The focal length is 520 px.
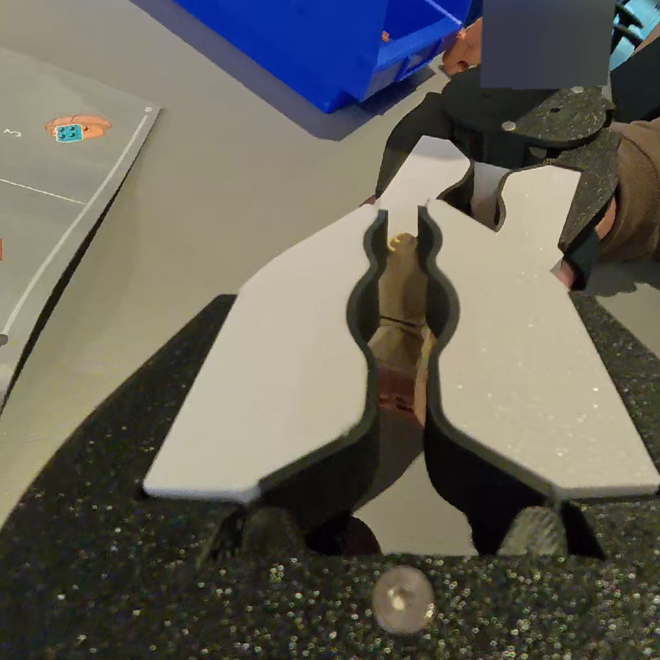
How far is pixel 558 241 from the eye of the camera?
0.547 feet

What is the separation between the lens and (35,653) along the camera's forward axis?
6.0cm

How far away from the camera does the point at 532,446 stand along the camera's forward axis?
6.9 centimetres

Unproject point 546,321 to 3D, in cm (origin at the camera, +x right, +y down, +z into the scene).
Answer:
(3.8, -0.2, 8.5)

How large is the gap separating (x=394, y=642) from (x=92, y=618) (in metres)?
0.031

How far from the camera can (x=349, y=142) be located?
0.333 metres

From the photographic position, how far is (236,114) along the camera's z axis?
30.1cm

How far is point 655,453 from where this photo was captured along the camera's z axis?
0.065m

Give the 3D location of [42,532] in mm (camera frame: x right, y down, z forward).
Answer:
(-31, 22, 70)

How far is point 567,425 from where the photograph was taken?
0.070 meters

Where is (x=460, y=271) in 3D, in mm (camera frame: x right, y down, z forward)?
(26, -12, 97)

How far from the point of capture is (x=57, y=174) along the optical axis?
0.726ft

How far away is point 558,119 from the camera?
0.629 feet
